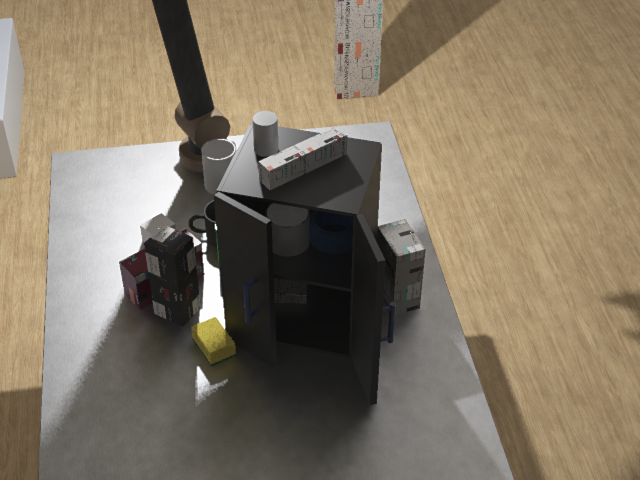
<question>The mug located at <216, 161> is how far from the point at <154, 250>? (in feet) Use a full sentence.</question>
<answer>Measured in 3D, the distance from the point at <154, 250> to the mug located at <216, 161> is 1.4 ft.</answer>
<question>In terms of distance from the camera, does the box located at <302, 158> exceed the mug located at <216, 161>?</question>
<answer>Nope.</answer>
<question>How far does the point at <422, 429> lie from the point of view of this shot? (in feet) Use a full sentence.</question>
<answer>The point at <422, 429> sits 6.6 ft from the camera.</answer>
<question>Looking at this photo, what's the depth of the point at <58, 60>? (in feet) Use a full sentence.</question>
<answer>Looking through the camera, the point at <58, 60> is about 13.2 ft away.</answer>
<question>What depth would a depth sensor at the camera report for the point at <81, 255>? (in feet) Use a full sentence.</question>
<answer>The point at <81, 255> has a depth from the camera of 7.8 ft.</answer>
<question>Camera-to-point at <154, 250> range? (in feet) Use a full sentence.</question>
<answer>From where the picture was taken, the point at <154, 250> is about 6.9 ft away.</answer>
